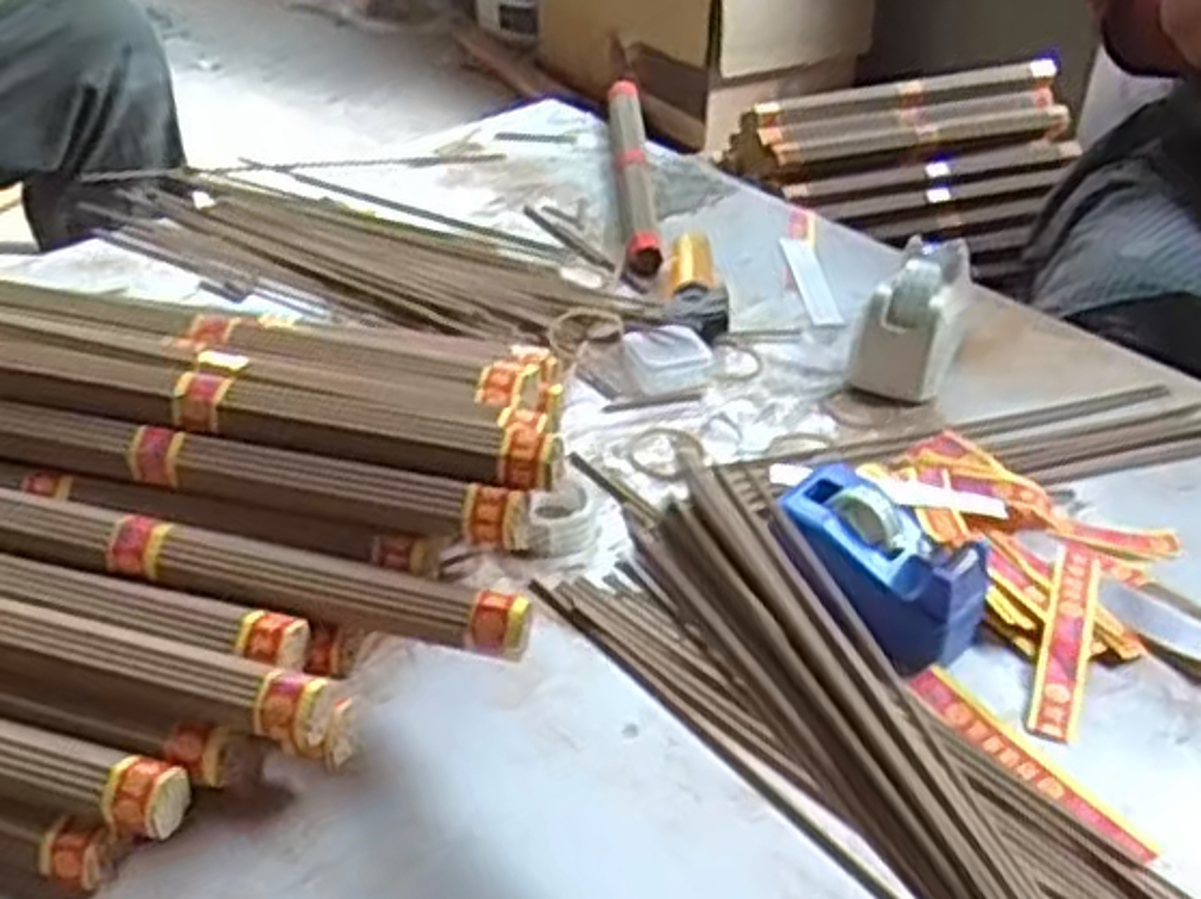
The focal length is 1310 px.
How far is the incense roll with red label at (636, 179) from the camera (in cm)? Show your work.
Edges: (621, 78), (646, 279)
Physical size ≈ 15.4 cm
Apparent size = √((646 - 621)² + (279 - 78)²) = 203 px
Distance from the camera = focal length × physical size / apparent size = 1310 × 15.4 / 203 = 99.4 cm
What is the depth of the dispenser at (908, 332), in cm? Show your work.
Edges: (952, 240), (895, 402)
Physical size ≈ 10.4 cm
Apparent size = √((952 - 895)² + (402 - 240)²) = 172 px
Distance from the camera = focal length × physical size / apparent size = 1310 × 10.4 / 172 = 79.2 cm
